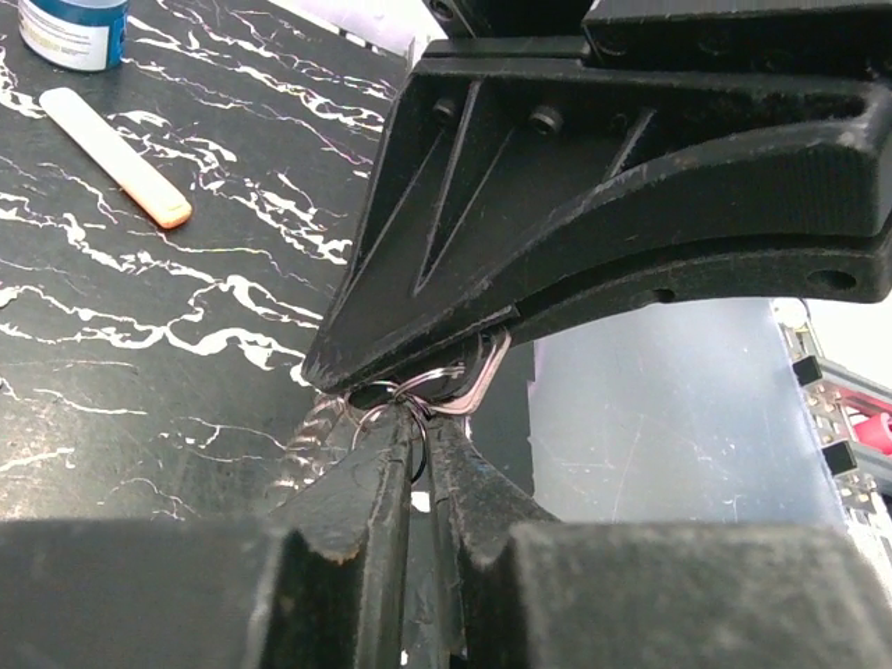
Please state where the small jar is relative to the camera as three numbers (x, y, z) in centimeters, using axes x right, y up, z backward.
(-24.0, 20.1, -39.6)
